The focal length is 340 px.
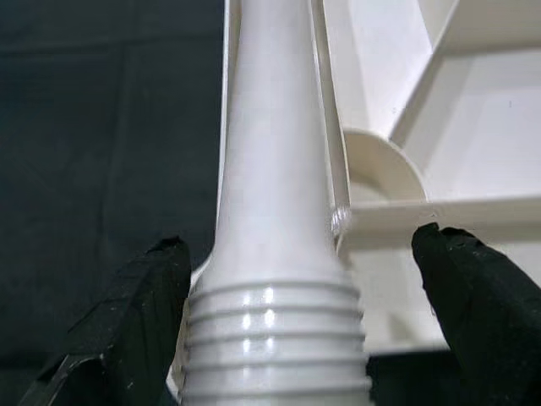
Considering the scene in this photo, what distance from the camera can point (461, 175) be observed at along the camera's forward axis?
0.167 m

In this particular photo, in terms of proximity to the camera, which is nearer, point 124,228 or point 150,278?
point 150,278

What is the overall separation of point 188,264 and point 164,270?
0.013 metres

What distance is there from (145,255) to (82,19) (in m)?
0.250

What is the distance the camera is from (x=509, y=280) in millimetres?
70

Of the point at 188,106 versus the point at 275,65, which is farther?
the point at 188,106

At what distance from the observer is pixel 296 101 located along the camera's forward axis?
0.341 ft

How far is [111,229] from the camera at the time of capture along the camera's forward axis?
0.614 feet

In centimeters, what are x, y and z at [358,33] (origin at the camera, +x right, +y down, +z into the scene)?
(5.0, -9.2, 18.9)

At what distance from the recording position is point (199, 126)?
0.210 metres

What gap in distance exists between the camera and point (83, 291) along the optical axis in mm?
174

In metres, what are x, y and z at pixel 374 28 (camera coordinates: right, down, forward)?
(0.059, -0.096, 0.191)

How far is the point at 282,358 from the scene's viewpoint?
0.216 feet

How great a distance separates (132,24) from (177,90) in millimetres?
76

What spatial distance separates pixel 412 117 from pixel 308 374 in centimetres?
14.8

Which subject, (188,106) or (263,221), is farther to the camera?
(188,106)

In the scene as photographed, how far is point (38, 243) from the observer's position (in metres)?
0.187

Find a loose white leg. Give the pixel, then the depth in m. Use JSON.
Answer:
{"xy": [275, 211], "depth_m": 0.087}
